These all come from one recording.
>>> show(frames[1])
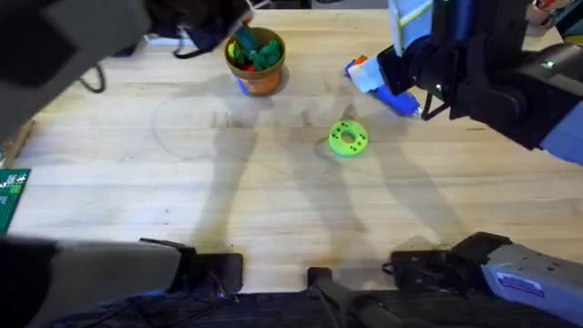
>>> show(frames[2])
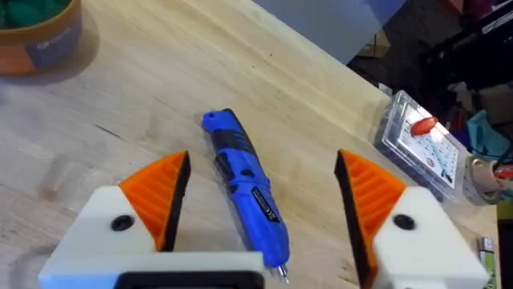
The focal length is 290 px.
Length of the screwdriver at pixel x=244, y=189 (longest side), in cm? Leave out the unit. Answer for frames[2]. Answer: 20
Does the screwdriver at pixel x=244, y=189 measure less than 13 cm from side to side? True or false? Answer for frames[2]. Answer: true
